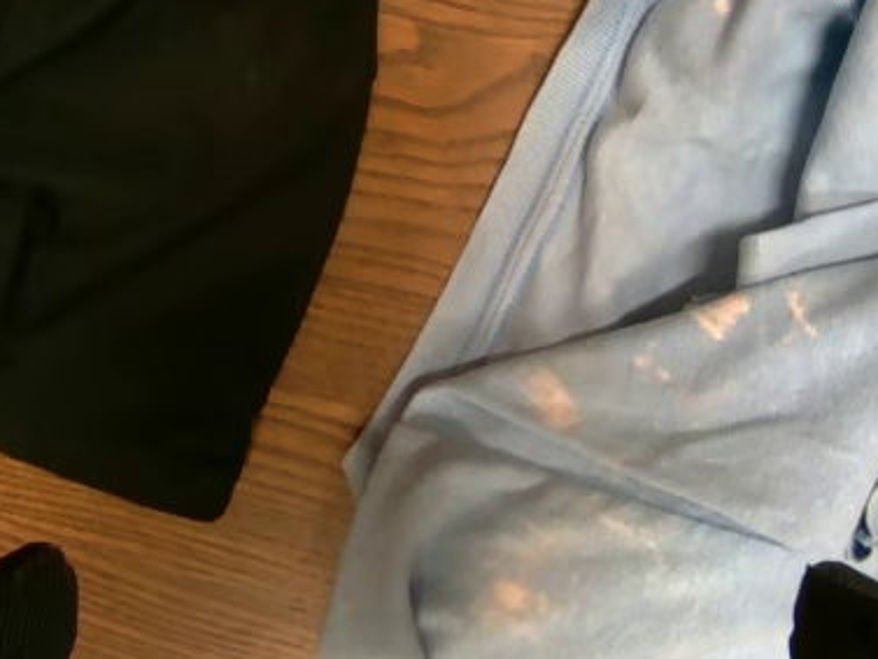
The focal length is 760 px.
1. Exercise: find the lateral displacement from the fingertips to the black garment at <31, 89>. Measure in metres. No need to be exact. Tell me briefly.
Should be 0.13 m left.
2. Determine the axial distance between the fingertips and the black garment at <31, 89>. Measure in metres. No need to be exact. Tell me briefly.
Approx. 0.17 m.
3. Relative to my gripper, is the cloth at <797, 350> on the left or the right? Answer in a sentence.
That's right.
4. Measured only along the gripper's pointing direction, how far away from the fingertips is the cloth at <797, 350>? Measure in metres. No need to be exact. Tell me briefly.
Still 0.10 m.
